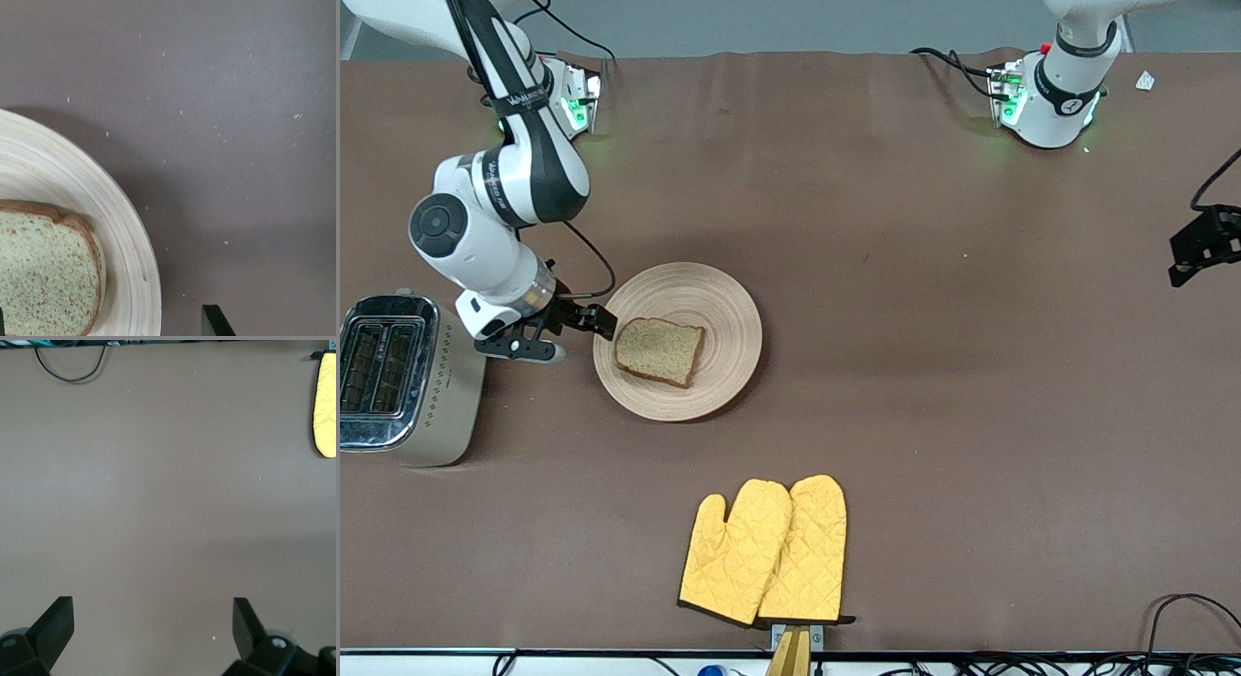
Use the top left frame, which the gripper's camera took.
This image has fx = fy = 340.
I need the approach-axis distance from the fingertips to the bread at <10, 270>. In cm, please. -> Around 9.1 centimetres to go.
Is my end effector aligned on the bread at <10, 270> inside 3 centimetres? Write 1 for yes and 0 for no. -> 0
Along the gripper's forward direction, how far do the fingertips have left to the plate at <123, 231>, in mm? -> 75 millimetres more.
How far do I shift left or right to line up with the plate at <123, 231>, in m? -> About 0.010 metres right.
